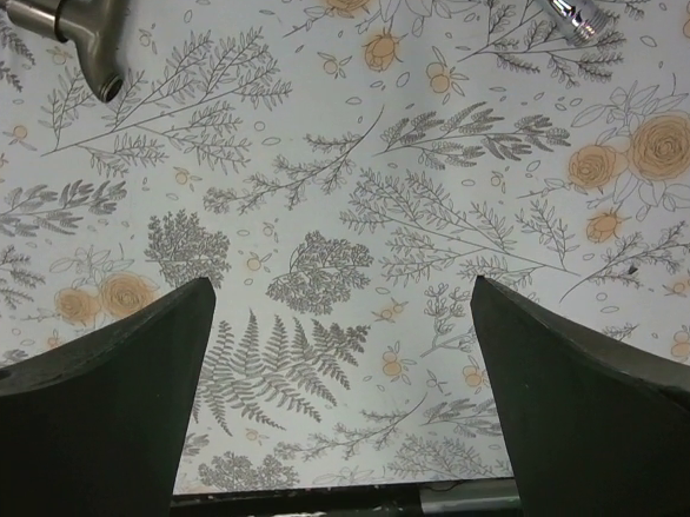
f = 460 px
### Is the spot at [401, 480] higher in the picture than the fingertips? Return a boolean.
False.

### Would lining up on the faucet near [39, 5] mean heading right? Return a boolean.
false

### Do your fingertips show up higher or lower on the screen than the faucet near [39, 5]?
Lower.

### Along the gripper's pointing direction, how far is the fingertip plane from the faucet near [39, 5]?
17.0 cm.

